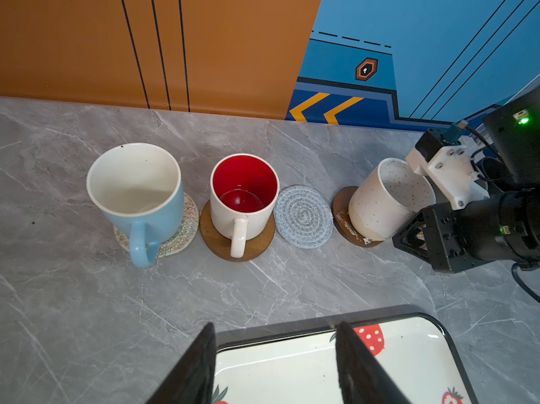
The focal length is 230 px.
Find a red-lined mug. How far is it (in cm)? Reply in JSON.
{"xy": [245, 179], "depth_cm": 33.6}
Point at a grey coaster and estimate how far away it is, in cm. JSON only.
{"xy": [302, 212], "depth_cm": 38.6}
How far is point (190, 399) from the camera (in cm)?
6.6
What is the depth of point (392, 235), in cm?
34.7
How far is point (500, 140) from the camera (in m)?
0.182
